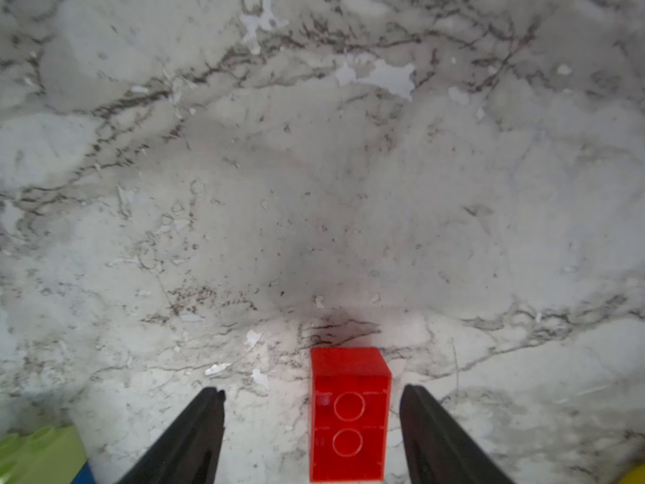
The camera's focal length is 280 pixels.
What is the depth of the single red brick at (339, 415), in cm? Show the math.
True size ≈ 3.2 cm
Edges: (310, 415), (388, 415)
Apparent size = 388 - 310 = 78 px
Depth = focal length × true size / apparent size = 280 × 3.2 / 78 = 11.5 cm
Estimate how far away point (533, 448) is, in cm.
15.2
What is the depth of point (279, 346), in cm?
13.3
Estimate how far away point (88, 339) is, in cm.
12.7
